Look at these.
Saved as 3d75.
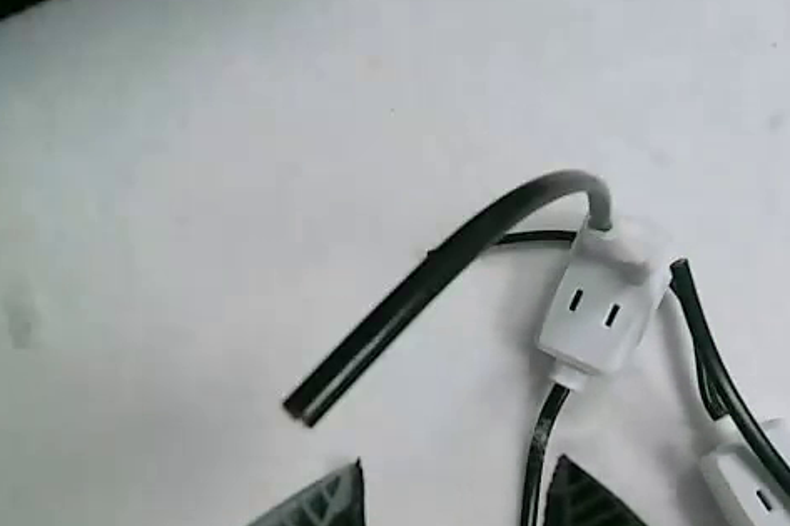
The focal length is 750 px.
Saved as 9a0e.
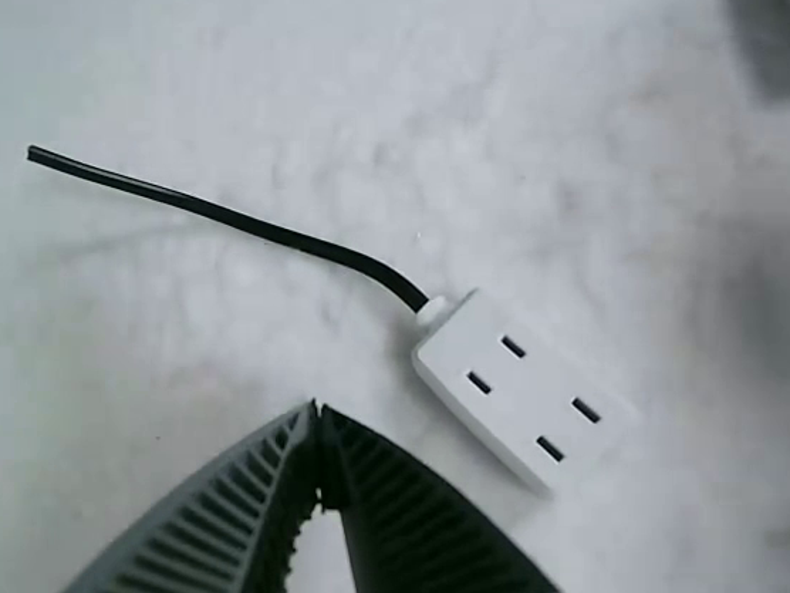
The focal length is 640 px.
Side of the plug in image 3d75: right.
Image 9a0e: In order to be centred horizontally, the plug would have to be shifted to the left.
